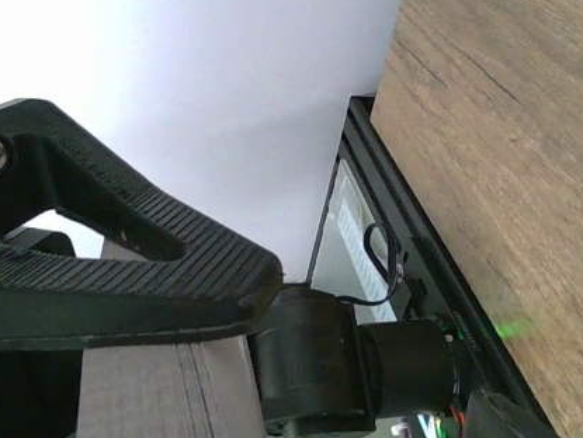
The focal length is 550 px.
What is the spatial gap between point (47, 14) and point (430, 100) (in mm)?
331

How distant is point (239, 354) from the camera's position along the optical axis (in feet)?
0.275

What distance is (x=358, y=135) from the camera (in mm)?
560

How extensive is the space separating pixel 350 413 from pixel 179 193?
1.247 ft

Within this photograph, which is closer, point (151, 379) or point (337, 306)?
point (151, 379)

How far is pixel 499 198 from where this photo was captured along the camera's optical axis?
329 mm

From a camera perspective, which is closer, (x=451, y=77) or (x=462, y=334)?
(x=462, y=334)

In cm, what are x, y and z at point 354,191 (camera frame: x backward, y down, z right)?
(-56.6, -2.8, 6.6)

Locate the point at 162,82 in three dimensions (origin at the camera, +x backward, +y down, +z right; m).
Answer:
(-0.532, -0.132, -0.124)

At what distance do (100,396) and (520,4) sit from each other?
0.318m

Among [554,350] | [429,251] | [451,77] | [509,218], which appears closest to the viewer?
[554,350]

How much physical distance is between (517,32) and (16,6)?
39.8cm

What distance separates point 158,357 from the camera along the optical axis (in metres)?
0.077

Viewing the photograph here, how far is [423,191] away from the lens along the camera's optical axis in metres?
0.424

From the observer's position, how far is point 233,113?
56.9cm

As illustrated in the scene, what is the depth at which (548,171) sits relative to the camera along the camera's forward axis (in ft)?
0.943

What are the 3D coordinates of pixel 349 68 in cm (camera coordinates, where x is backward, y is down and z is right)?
(-56.1, -15.4, 5.9)

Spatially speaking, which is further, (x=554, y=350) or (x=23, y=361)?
(x=554, y=350)

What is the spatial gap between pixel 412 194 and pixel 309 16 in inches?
7.89

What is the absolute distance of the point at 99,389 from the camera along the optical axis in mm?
71

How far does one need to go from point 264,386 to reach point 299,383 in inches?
0.84

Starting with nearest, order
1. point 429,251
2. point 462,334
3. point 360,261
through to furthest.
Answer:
1. point 462,334
2. point 429,251
3. point 360,261

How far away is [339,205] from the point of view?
61.4 centimetres
